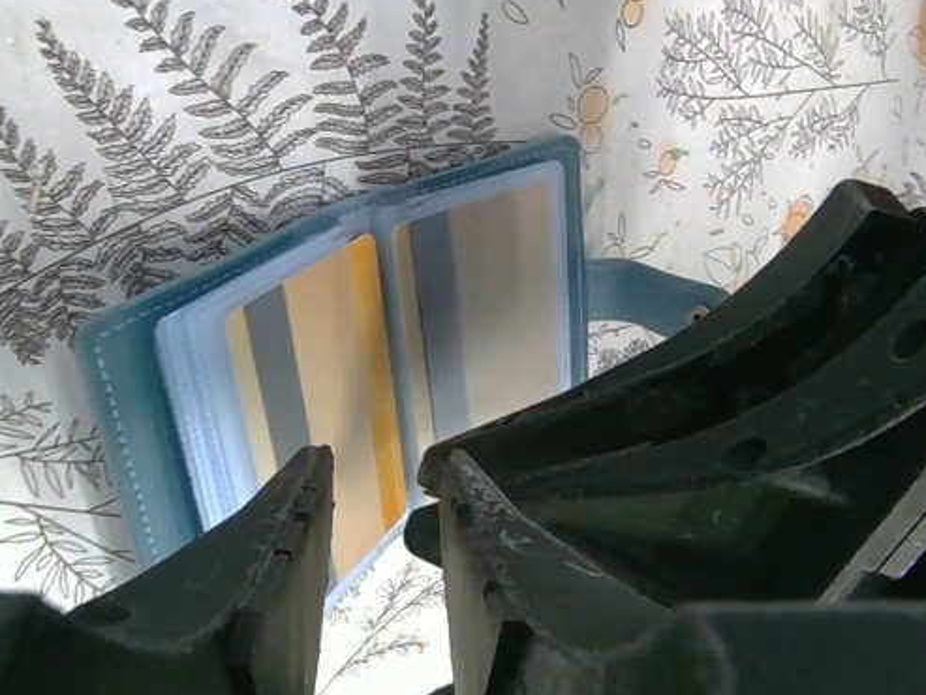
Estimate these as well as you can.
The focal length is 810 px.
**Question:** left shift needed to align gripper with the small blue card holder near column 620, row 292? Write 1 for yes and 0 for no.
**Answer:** 0

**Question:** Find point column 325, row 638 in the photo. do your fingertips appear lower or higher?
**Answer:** In the photo, the fingertips appear higher than point column 325, row 638.

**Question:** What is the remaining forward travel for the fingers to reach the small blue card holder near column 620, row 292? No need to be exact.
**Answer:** The small blue card holder near column 620, row 292: 10 cm.

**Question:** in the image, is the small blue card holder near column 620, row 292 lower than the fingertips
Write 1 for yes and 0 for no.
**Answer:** 0.

